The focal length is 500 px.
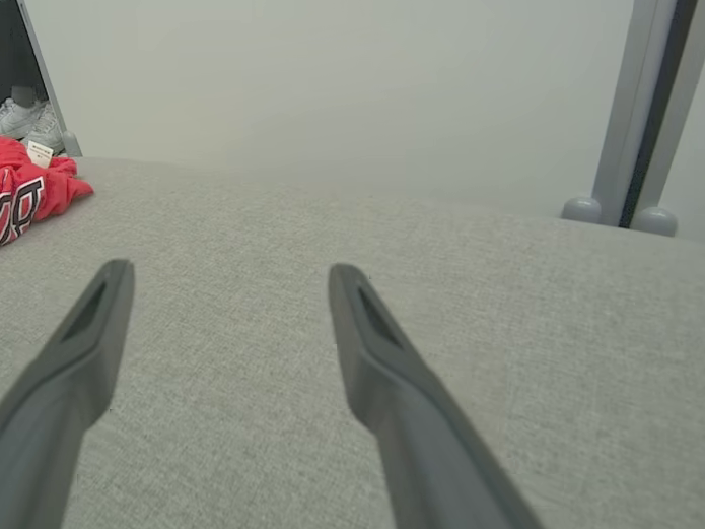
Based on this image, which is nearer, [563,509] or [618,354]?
[563,509]

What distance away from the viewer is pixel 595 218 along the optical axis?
2.082 feet

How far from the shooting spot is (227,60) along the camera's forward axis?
2.330 feet

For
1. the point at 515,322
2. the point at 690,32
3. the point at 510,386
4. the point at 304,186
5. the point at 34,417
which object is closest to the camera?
the point at 34,417

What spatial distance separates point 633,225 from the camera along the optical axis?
622 millimetres

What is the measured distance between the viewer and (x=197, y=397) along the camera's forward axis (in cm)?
22.2

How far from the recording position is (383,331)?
0.092 meters

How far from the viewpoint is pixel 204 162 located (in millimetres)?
843

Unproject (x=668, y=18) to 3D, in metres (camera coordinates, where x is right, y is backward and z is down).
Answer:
(0.289, -0.515, -0.229)

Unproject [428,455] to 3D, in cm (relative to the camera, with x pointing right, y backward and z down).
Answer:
(1.0, -7.0, 2.5)

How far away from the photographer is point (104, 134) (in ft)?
2.999

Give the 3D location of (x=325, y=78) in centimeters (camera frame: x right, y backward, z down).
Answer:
(-3.8, -66.5, -25.1)

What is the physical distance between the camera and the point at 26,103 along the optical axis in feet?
5.363

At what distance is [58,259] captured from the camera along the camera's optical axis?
0.323 m

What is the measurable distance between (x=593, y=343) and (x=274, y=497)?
162mm

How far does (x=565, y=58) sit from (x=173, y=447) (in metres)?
0.542

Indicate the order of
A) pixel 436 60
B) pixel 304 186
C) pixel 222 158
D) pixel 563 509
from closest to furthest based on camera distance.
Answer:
pixel 563 509 < pixel 304 186 < pixel 436 60 < pixel 222 158

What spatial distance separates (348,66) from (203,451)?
0.559 m

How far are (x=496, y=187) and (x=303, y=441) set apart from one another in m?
0.522

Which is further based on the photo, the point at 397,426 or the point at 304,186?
the point at 304,186

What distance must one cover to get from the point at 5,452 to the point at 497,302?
0.255 m

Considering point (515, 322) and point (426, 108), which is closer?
point (515, 322)

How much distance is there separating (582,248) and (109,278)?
12.31 inches
